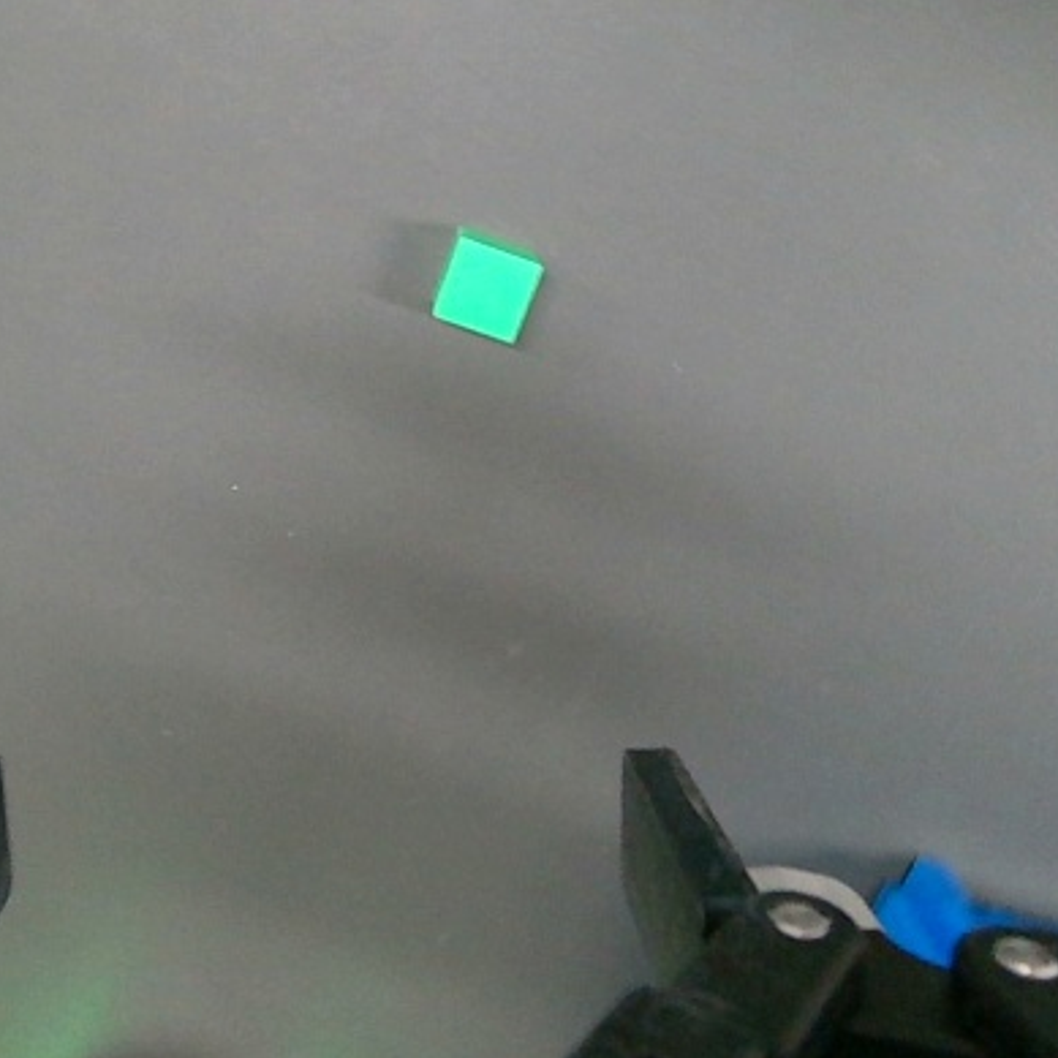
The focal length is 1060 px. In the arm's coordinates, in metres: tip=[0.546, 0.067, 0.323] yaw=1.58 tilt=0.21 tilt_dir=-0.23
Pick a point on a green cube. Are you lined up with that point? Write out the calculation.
Green cube: at (493, 276)
Spot straight below the gripper: (394, 352)
Error right in the image: about 0.042 m
Error up in the image: about 0.039 m
Image right, in the arm's axes = (cos(yaw), sin(yaw)) = (cos(1.58), sin(1.58)) = (-0.009, 1.000)
Image up, in the arm's axes = (-sin(yaw), cos(yaw)) = (-1.000, -0.009)
Move = error right * image right + error up * image up = 0.042 * (-0.009, 1.000) + 0.039 * (-1.000, -0.009) = (-0.039, 0.042) m
New position = tip + move = (0.546, 0.067) + (-0.039, 0.042) = (0.507, 0.109) m
Distance to move = sqrt((-0.039)^2 + 0.042^2) = 0.057 m
Lined up (within 0.02 m)? 0.057 >= 0.02, so no
